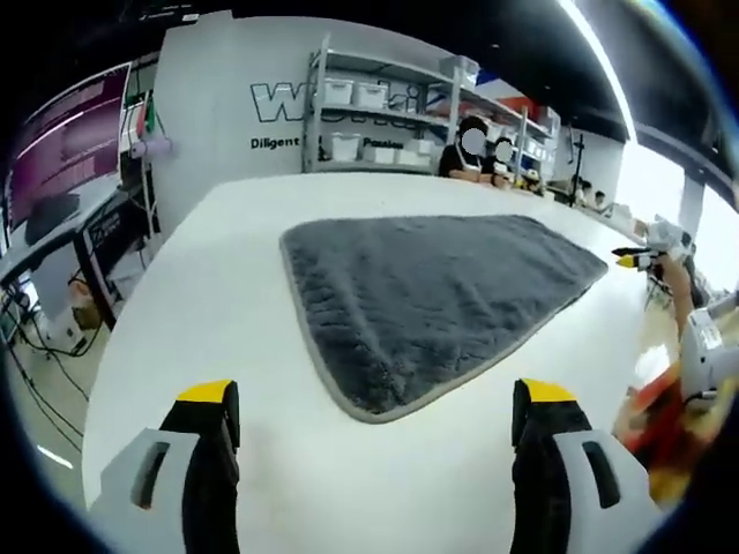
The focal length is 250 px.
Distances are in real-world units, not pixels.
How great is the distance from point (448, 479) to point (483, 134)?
1.90 metres

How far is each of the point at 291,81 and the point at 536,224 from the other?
2674mm

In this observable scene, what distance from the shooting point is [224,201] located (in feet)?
1.84

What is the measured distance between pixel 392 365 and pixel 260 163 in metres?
2.68

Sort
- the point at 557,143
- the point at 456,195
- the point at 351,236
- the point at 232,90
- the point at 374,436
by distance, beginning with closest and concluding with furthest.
the point at 374,436
the point at 351,236
the point at 456,195
the point at 232,90
the point at 557,143

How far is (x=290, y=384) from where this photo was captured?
0.489 feet

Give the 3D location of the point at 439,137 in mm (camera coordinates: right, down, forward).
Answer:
(899, -1905, 2890)

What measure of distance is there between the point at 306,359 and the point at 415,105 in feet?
11.18

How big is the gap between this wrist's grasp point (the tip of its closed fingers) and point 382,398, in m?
0.04

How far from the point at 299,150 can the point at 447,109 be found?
1929 mm

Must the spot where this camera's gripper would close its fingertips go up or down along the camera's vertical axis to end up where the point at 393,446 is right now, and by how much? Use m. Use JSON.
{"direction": "down", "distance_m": 0.048}

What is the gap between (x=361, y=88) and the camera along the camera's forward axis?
1737 mm

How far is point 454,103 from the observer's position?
2.12 meters

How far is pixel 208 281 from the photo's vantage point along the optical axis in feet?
0.80

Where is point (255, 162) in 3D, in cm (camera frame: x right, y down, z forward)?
(-124.3, -120.9, 216.5)

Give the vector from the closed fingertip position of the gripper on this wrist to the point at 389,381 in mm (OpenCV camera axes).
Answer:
(13, 20, 31)

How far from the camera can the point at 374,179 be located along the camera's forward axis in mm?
904

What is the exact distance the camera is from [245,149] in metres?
2.04

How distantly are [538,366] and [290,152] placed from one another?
276.3 cm

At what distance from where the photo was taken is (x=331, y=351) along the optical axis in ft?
0.57

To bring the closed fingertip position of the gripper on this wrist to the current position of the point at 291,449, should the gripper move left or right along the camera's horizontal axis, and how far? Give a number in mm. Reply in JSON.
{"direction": "left", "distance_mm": 44}

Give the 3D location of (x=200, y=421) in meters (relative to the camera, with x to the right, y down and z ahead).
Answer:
(-0.063, 0.053, 0.060)

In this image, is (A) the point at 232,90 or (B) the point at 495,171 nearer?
(B) the point at 495,171

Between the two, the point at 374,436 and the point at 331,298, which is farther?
the point at 331,298

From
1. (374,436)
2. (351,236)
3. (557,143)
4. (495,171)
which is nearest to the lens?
(374,436)

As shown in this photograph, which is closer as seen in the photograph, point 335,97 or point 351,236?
point 351,236

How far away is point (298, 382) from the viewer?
15.2 centimetres
